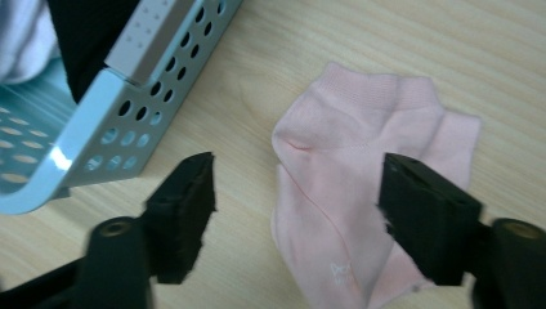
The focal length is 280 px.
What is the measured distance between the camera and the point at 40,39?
17.7 centimetres

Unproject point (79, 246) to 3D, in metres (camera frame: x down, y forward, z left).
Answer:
(0.062, 0.186, 0.129)

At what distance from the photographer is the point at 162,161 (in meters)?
0.183

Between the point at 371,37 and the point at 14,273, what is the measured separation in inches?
11.13

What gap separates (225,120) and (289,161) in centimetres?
4.9

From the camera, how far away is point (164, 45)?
0.356 ft

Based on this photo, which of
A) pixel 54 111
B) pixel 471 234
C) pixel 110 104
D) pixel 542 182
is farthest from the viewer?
pixel 54 111

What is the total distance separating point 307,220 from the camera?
6.64 inches

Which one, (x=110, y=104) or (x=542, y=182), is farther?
(x=542, y=182)

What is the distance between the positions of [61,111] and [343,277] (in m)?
0.212

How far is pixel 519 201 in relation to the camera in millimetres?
164

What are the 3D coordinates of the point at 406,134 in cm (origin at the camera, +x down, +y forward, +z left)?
(-1.2, 16.9, -8.1)

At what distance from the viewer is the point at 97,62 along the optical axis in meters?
0.165

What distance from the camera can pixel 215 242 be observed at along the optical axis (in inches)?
7.01

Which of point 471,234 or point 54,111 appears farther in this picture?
point 54,111

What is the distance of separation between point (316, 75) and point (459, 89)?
87mm

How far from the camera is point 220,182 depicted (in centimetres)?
17.9

